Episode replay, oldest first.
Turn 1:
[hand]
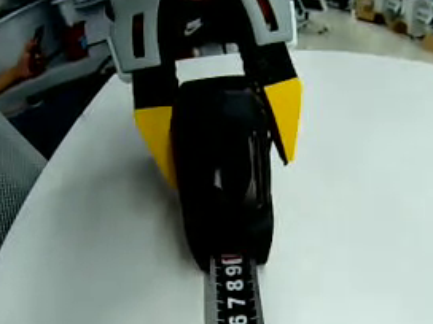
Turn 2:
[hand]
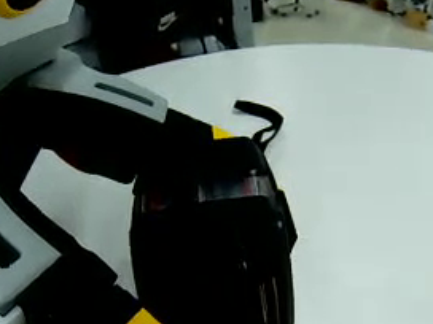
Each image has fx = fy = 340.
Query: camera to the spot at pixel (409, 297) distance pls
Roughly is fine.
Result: It's 14 cm away.
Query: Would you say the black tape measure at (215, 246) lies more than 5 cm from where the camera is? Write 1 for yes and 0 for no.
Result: 1
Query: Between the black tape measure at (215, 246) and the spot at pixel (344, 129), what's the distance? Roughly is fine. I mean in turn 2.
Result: Best guess: 23 cm.
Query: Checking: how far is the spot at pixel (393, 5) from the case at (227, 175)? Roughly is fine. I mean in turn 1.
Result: 480 cm
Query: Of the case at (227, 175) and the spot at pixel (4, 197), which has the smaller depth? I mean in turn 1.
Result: the case at (227, 175)
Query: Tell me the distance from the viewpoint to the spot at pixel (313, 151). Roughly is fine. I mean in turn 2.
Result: 25 cm.
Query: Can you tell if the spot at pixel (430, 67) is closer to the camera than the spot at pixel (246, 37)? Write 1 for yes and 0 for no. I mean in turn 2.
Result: 1
